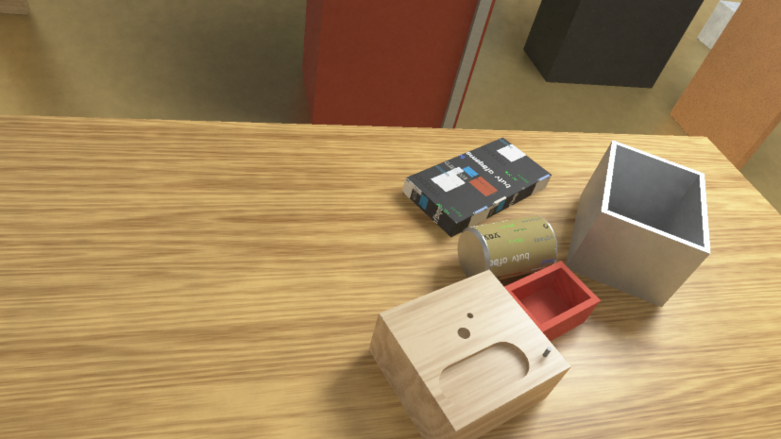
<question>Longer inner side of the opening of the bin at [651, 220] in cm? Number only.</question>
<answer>16.3</answer>
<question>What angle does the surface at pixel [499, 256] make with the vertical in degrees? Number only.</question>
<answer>44</answer>
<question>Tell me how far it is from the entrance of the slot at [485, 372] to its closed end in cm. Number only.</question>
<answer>0.7</answer>
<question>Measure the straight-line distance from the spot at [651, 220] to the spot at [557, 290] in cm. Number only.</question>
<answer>26.1</answer>
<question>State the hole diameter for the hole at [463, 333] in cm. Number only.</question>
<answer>1.4</answer>
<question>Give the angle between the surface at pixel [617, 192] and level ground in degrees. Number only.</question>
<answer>90</answer>
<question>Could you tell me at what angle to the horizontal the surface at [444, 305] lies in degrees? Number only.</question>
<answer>0</answer>
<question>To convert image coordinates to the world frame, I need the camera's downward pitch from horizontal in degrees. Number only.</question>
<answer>44</answer>
